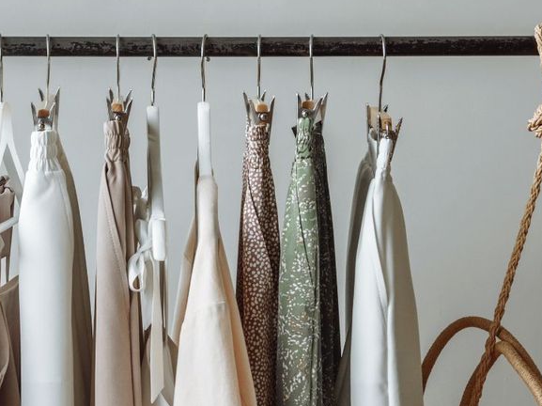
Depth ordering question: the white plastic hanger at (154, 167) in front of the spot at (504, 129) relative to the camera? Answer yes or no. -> yes
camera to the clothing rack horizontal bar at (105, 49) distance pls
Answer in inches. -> Somewhere near 50 in.
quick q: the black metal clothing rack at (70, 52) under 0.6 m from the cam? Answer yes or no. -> no
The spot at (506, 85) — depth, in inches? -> 69 in or so.
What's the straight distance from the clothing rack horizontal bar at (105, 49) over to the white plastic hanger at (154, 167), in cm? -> Estimated: 18 cm.
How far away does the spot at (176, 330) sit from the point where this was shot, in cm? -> It's roughly 118 cm from the lens.
